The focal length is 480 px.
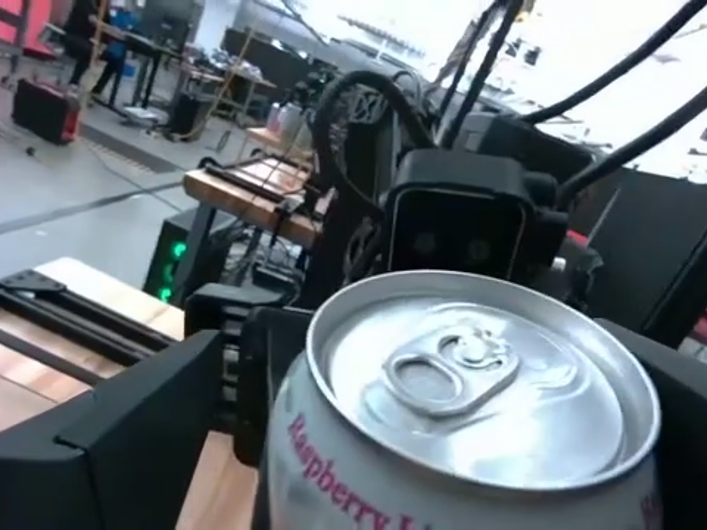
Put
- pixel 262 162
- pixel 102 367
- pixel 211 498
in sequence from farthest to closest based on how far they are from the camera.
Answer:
pixel 262 162 → pixel 102 367 → pixel 211 498

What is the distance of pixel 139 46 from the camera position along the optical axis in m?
4.900

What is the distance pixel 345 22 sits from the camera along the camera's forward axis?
5071 mm

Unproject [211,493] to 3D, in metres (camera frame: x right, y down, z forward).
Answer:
(-0.146, 0.235, 0.480)

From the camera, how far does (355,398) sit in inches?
3.03

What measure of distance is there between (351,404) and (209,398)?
0.124ft

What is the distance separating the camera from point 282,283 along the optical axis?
99.99 inches

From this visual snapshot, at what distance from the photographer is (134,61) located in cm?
503.9

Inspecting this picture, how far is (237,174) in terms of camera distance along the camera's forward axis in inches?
71.20

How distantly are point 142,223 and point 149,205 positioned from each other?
394mm

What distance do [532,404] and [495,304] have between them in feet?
0.091

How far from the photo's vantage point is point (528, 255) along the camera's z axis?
18.0 cm

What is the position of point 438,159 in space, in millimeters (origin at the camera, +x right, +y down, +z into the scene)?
(33, -41, 187)

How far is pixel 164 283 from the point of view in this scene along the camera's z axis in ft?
6.741

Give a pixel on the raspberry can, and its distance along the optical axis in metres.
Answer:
(475,405), 0.076 metres

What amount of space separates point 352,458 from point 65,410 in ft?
0.140

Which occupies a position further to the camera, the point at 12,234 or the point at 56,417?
the point at 12,234

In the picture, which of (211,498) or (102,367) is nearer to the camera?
(211,498)
